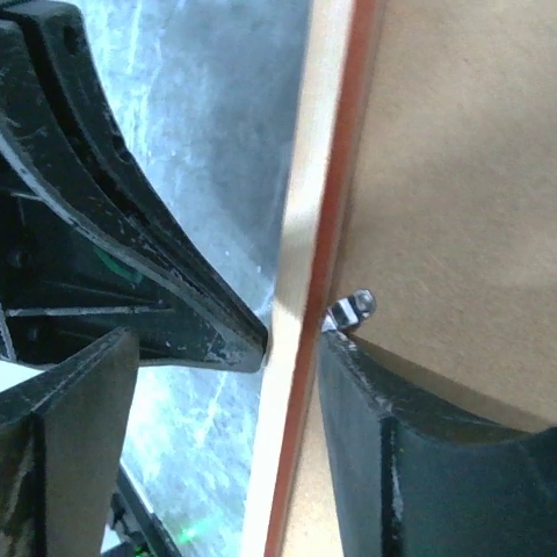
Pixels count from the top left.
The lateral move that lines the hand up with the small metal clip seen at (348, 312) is 35 mm right.
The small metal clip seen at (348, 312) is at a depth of 145 mm.
